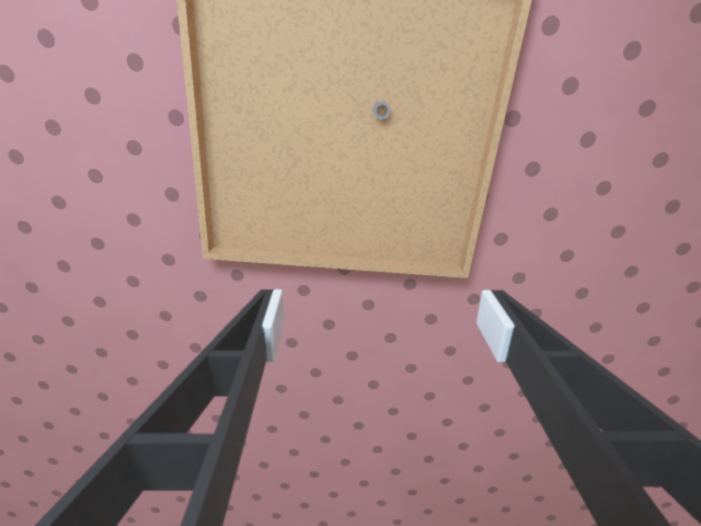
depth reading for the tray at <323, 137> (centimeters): 25
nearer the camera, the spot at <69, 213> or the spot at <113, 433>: spot at <69, 213>
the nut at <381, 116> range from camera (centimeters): 24
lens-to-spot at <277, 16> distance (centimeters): 22
